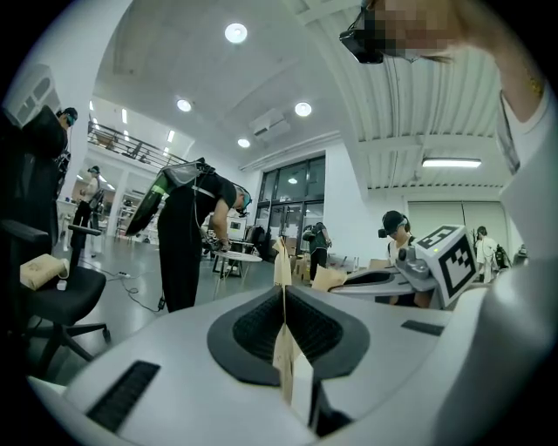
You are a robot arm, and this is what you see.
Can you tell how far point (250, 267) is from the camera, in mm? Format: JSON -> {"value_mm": 3567}
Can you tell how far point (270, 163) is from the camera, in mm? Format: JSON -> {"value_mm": 5633}
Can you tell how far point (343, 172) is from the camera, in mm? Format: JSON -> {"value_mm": 3704}
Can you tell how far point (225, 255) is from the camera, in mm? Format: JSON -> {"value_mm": 1045}
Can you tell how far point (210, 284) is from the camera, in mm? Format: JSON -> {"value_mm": 1852}
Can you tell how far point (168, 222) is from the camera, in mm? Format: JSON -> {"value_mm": 671}
